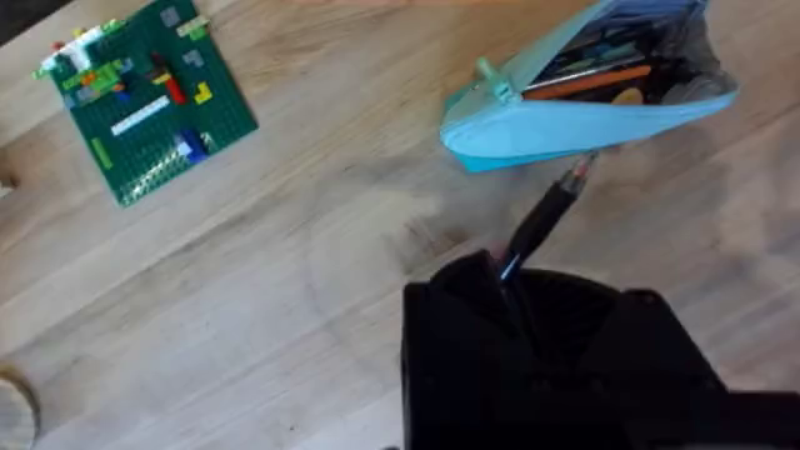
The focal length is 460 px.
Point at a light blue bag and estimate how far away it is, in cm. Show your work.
Pixel: (504, 130)
Edge pixels: (442, 132), (706, 40)
Size in pixels = sqrt((706 - 442)**2 + (132 - 40)**2) = 280 px
True size ~ 23.4 cm
Distance = focal length * true size / size in pixels = 460 * 23.4 / 280 = 38.4 cm
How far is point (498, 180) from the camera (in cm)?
44.0
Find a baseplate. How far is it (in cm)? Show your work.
Pixel: (140, 160)
Edge pixels: (83, 135), (222, 59)
Size in pixels = sqrt((222 - 83)**2 + (135 - 59)**2) = 158 px
True size ~ 16.2 cm
Distance = focal length * true size / size in pixels = 460 * 16.2 / 158 = 47.2 cm
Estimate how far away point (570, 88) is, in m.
0.395
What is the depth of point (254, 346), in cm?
45.9
